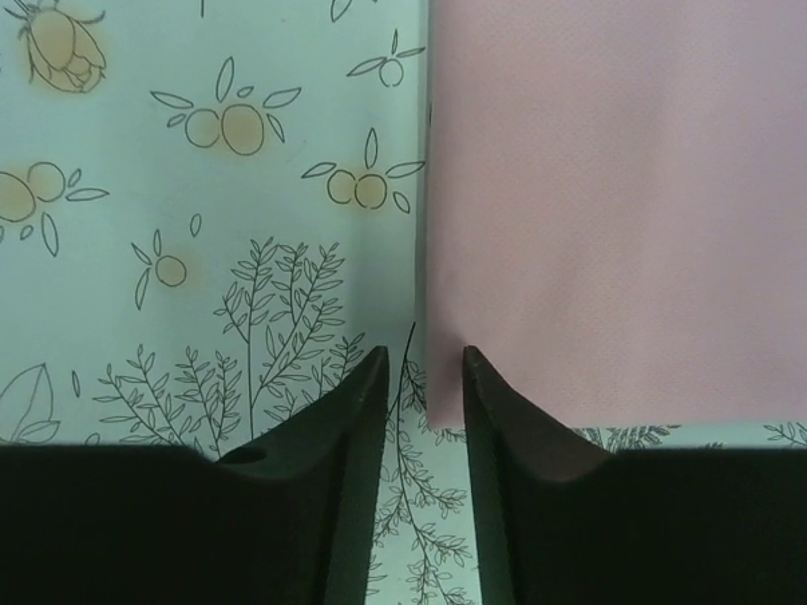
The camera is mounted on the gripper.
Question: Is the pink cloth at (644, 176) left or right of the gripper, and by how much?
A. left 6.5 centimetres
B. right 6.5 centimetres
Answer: B

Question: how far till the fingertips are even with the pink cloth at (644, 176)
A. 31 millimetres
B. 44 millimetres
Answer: B

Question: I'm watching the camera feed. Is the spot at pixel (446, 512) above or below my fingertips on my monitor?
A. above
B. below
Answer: B

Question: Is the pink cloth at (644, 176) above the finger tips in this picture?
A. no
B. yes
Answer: B

